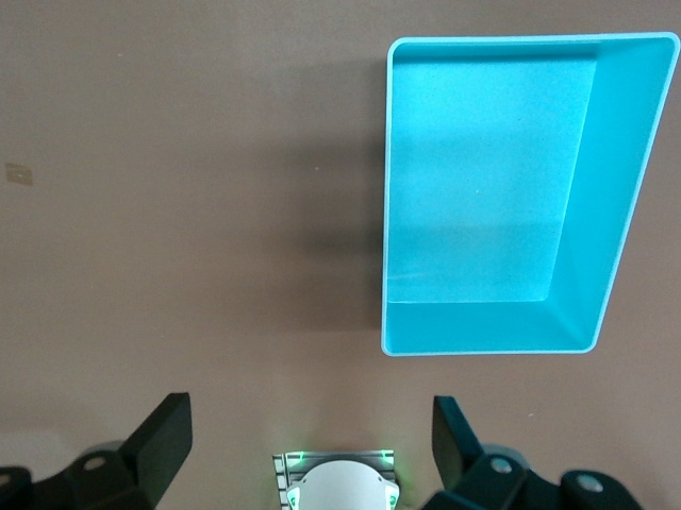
| more distant of the spot at pixel x=524, y=376 / the spot at pixel x=583, y=248 | spot at pixel x=524, y=376 |
| camera distance the spot at pixel x=53, y=305 minus the spot at pixel x=498, y=174 (inches) | 2.9 |
| the spot at pixel x=511, y=435/the spot at pixel x=450, y=131 closer to camera | spot at pixel x=450, y=131 |
| the spot at pixel x=312, y=257 ↔ the spot at pixel x=450, y=131 distance (inches) | 8.7 |
| the spot at pixel x=312, y=257 z-depth (inches) | 20.6 |
| the spot at pixel x=511, y=435 to the spot at pixel x=53, y=305 dist (inches) | 27.6 |
| 3D dist the spot at pixel x=583, y=248 to the spot at pixel x=498, y=174 (inches) | 5.0 |
